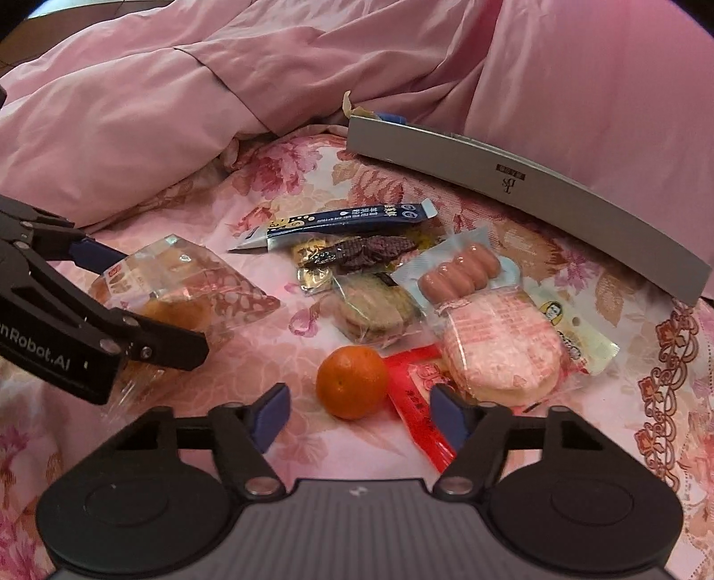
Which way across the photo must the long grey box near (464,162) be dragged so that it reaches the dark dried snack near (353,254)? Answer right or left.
left

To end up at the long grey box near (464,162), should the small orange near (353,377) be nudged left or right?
right

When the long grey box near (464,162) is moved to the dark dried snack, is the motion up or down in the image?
down

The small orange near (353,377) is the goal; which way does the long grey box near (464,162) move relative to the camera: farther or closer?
closer

